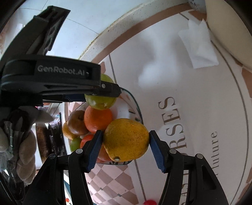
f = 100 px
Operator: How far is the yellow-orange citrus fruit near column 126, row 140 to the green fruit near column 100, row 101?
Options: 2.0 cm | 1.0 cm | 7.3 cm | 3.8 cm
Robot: 7.3 cm
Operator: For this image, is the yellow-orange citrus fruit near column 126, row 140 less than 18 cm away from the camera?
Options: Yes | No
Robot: Yes
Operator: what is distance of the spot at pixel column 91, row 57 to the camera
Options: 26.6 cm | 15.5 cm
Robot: 26.6 cm
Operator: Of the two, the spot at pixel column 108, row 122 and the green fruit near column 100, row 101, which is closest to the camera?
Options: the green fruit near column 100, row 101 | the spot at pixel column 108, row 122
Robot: the green fruit near column 100, row 101
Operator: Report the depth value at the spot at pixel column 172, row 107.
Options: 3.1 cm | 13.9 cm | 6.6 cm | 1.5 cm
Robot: 13.9 cm
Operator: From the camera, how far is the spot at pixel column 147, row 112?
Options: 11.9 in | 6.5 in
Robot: 6.5 in
